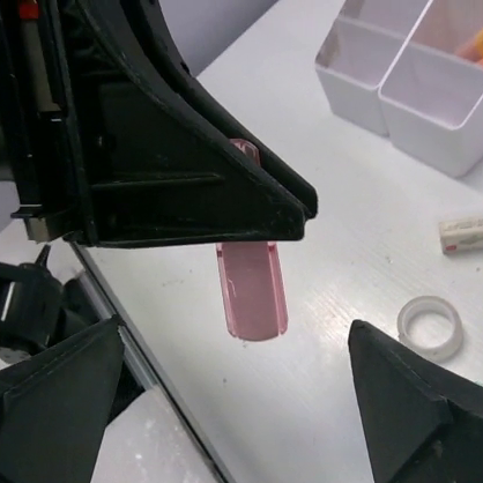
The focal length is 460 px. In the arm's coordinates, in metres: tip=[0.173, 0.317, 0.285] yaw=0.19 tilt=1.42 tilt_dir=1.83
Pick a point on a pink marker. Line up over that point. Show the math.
Pink marker: pixel (250, 270)
Going straight down, the gripper lands at: (383, 454)
Offset right in the image: about -0.004 m
Offset up in the image: about 0.037 m
Image right, in the arm's axes = (cos(yaw), sin(yaw)) = (cos(0.19), sin(0.19)) = (0.982, 0.189)
Image up, in the arm's axes = (-sin(yaw), cos(yaw)) = (-0.189, 0.982)
Move = offset right * image right + offset up * image up = -0.004 * (0.982, 0.189) + 0.037 * (-0.189, 0.982) = (-0.011, 0.036) m
Goal = tip + move = (0.173, 0.317) + (-0.011, 0.036) = (0.162, 0.353) m
Length of the move = sqrt((-0.011)^2 + 0.036^2) = 0.038 m
Lined up before moving (within 0.02 m)? 0.038 >= 0.02, so no
